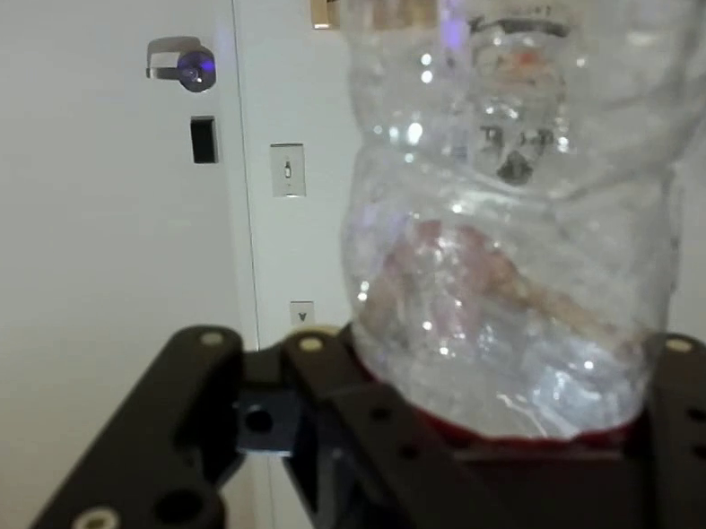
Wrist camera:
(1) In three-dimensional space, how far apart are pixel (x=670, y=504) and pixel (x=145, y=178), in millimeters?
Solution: Approximately 1585 mm
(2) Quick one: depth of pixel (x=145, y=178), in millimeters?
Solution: Approximately 1555 mm
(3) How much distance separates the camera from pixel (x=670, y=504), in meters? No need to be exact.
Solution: Approximately 0.08 m
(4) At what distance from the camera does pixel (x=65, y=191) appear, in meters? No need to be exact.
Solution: Approximately 1.57 m
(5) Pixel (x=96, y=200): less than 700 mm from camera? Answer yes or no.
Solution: No
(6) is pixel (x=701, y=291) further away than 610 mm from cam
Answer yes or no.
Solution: Yes
